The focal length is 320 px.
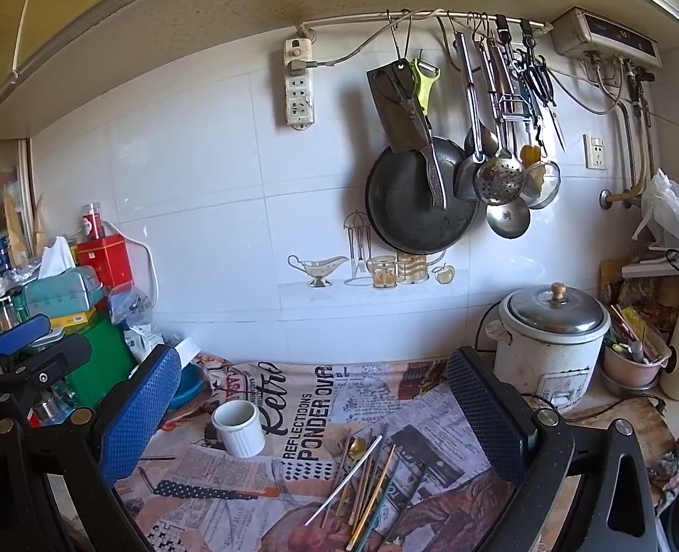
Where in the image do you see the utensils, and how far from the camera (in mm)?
[375,500], 431 mm

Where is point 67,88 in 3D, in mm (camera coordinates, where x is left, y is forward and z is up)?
(665, 459, 460)

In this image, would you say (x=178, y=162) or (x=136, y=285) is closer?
(x=178, y=162)

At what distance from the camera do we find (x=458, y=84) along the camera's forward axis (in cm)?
55.6

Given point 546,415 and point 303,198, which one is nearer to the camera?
point 546,415

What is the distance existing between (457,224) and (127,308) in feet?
2.457

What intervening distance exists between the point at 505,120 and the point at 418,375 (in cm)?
61.4

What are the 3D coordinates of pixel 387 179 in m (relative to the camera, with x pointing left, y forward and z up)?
(-0.091, 0.564, 0.176)

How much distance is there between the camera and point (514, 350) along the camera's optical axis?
54.3 cm

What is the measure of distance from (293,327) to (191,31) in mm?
719

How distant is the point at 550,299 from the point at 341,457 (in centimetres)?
51.5

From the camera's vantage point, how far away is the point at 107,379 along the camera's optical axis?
577mm

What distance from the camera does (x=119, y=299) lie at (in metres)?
0.618

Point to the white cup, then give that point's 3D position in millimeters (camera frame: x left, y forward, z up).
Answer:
[238,427], at (175, 507, -277)

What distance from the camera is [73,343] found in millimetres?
126

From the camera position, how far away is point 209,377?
716 millimetres

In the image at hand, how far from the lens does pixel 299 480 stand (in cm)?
48.5

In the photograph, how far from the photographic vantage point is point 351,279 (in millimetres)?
711
